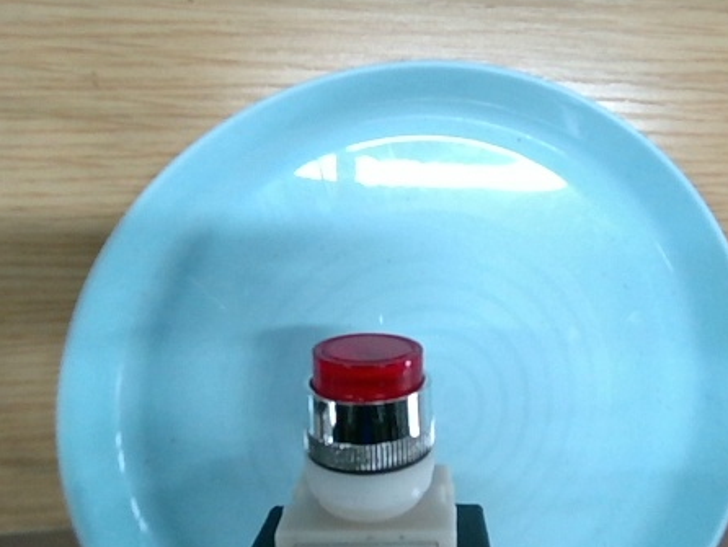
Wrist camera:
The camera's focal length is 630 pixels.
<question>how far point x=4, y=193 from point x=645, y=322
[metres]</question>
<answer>Close to 0.182 m.</answer>
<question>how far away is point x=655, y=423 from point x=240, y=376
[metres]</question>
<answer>That's roughly 0.130 m.</answer>
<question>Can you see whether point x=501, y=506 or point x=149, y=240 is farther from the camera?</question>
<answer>Point x=501, y=506 is more distant.</answer>
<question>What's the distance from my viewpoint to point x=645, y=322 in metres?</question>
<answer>Roughly 0.189 m.</answer>
